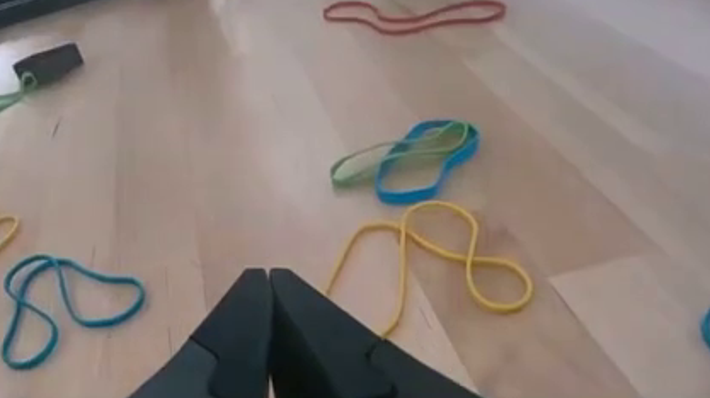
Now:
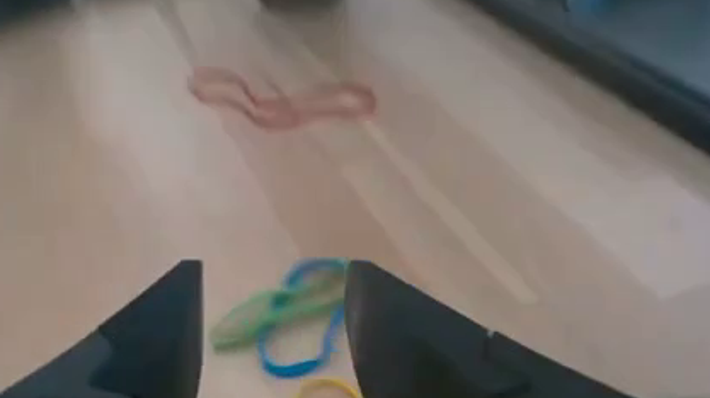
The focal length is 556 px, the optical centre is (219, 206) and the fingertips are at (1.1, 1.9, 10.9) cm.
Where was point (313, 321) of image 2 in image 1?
[429, 162]
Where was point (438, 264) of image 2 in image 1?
[558, 120]
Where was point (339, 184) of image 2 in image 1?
[461, 69]
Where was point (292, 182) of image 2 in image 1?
[413, 70]
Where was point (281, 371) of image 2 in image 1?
[395, 199]
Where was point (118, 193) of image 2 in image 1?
[252, 86]
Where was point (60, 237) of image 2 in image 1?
[201, 117]
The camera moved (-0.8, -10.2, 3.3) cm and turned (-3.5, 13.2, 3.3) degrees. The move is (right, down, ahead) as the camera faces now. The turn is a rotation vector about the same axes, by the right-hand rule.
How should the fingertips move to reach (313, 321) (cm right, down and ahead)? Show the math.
Match in image 1: (429, 162)
Lens distortion: small
Corrected for the turn = (429, 162) rotated by (3.5, -13.2, -3.3) degrees = (289, 123)
Shift in y = 123 - 321 = -198 px
Pixels from centre = 123 - 206 = -83 px
Depth = (focal length * move down - pixels from centre * move ahead) / shift = (556 * (-10.2) - (-83) * 3.3) / (-198) = (-5671.2 - (-273.9)) / (-198) = -5397.3 / (-198) = 27.3 cm
Right of the camera = (x - centre x) * depth / focal length = (313 - 219) * 27.3 / 556 = 4.6 cm
Down from the camera = (y - centre y) * depth / focal length = (321 - 206) * 27.3 / 556 = 5.6 cm
From the fingertips = (right, down, depth) - fingertips = (4.6, 5.6, 27.3) - (1.1, 1.9, 10.9) = (3.5, 3.7, 16.4) cm
Would the fingertips close on that exact spot? no
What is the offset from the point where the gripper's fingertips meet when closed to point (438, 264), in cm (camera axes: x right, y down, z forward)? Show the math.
Match in image 1: (558, 120)
Lens distortion: small
Corrected for the turn = (558, 120) rotated by (3.5, -13.2, -3.3) degrees = (399, 81)
Shift in y = 81 - 264 = -183 px
Pixels from centre = 81 - 206 = -125 px
Depth = (focal length * move down - pixels from centre * move ahead) / shift = (556 * (-10.2) - (-125) * 3.3) / (-183) = (-5671.2 - (-412.5)) / (-183) = -5258.7 / (-183) = 28.7 cm
Right of the camera = (x - centre x) * depth / focal length = (438 - 219) * 28.7 / 556 = 11.3 cm
Down from the camera = (y - centre y) * depth / focal length = (264 - 206) * 28.7 / 556 = 3.0 cm
From the fingertips = (right, down, depth) - fingertips = (11.3, 3.0, 28.7) - (1.1, 1.9, 10.9) = (10.2, 1.1, 17.8) cm
Would the fingertips close on that exact spot? no
